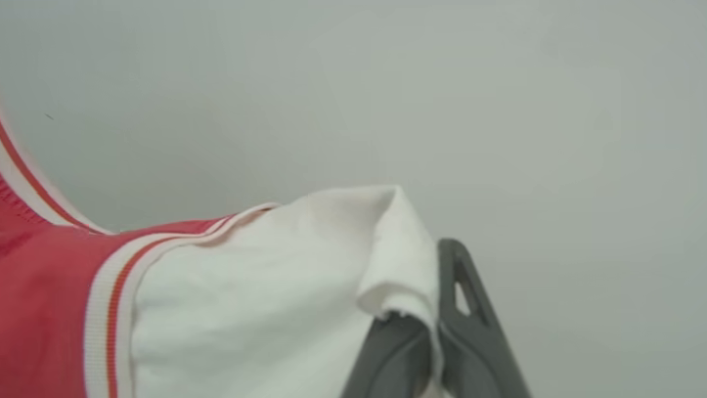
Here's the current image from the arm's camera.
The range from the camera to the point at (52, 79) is sixty-two centimetres.
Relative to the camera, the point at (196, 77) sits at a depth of fifty-five centimetres.
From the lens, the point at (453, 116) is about forty-six centimetres away.
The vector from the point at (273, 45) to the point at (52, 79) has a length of twenty-nine centimetres.
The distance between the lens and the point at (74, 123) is sixty-two centimetres.
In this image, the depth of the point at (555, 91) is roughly forty-two centimetres.
